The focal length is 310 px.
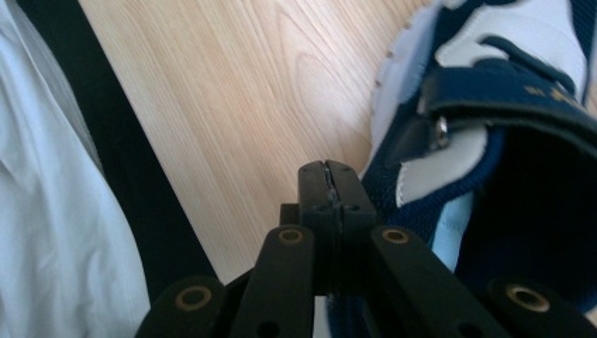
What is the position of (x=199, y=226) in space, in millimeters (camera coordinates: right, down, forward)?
(-56, 32, 174)

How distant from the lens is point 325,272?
3.22 inches

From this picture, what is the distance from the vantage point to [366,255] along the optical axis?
0.078m

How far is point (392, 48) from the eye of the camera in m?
0.172

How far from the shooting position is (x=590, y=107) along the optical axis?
0.175m

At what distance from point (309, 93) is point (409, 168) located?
9.7 centimetres

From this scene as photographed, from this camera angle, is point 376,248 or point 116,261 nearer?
point 376,248

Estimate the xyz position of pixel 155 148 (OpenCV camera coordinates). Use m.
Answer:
(-0.081, -0.012, 0.174)

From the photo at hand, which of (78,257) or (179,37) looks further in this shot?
(78,257)

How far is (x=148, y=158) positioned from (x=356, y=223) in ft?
0.714

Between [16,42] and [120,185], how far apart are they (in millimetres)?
126

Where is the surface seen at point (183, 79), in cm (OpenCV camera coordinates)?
(-6.5, -5.1, 17.4)

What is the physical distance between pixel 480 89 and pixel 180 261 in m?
0.240

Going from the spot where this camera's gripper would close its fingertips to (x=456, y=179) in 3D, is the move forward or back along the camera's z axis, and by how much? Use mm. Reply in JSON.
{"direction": "back", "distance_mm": 28}

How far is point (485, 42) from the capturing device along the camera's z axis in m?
0.119

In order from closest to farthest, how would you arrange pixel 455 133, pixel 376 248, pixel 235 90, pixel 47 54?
pixel 376 248 < pixel 455 133 < pixel 235 90 < pixel 47 54

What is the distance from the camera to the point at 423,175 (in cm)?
8.9

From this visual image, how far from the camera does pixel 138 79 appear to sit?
17.4 centimetres

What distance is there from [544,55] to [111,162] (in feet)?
0.924

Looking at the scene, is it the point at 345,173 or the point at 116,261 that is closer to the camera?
the point at 345,173

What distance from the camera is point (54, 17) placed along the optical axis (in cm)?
24.3

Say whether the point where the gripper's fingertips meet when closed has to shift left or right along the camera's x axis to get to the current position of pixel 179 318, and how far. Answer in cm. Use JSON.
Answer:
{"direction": "left", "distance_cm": 2.9}

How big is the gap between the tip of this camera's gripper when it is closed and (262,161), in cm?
6.9

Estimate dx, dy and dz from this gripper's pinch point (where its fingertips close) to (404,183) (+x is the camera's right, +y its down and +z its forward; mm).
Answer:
(23, -4, -21)

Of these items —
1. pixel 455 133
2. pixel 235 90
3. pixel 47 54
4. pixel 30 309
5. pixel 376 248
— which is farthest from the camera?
pixel 47 54

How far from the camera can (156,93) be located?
17.4 cm
